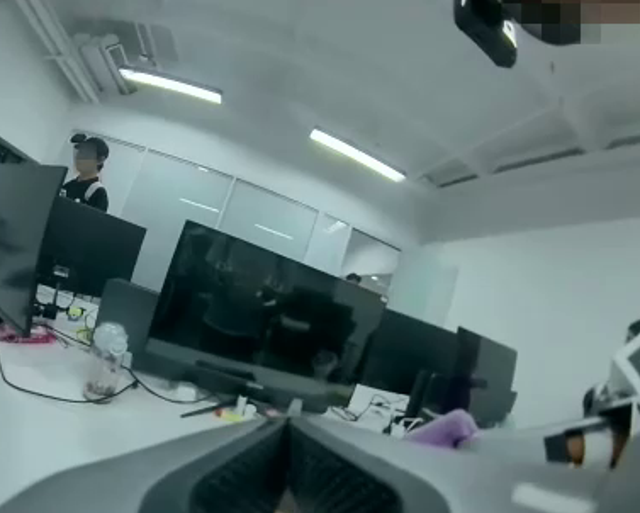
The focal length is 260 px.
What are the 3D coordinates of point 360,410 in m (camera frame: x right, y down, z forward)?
(0.192, 0.646, 0.977)

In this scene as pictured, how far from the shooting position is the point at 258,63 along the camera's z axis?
8.571ft

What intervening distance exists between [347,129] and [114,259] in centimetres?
325.7

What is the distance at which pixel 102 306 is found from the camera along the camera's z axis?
57.0 centimetres

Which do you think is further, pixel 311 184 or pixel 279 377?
pixel 311 184

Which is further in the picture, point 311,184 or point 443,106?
point 311,184

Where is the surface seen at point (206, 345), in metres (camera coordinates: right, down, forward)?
(-0.282, 0.221, 0.570)

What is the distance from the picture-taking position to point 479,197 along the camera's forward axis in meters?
3.35

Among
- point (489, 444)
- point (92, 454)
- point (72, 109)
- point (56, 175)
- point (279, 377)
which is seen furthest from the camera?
point (72, 109)

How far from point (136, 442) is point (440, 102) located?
3449mm

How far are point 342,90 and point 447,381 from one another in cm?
305.2

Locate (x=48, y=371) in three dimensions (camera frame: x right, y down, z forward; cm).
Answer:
(-63.5, 25.6, 36.1)

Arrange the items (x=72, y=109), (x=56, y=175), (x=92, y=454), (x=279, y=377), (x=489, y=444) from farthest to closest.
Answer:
(x=72, y=109)
(x=279, y=377)
(x=56, y=175)
(x=92, y=454)
(x=489, y=444)

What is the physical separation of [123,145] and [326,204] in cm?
276.3

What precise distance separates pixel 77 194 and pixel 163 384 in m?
1.37

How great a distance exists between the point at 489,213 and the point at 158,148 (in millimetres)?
4233

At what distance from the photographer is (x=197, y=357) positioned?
55.9cm

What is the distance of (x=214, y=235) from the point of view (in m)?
0.60

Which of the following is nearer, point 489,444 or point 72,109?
point 489,444

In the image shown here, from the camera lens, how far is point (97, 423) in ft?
1.02

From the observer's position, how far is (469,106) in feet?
8.10

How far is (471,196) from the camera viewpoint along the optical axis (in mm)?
3489

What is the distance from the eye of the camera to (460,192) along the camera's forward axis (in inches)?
145.73
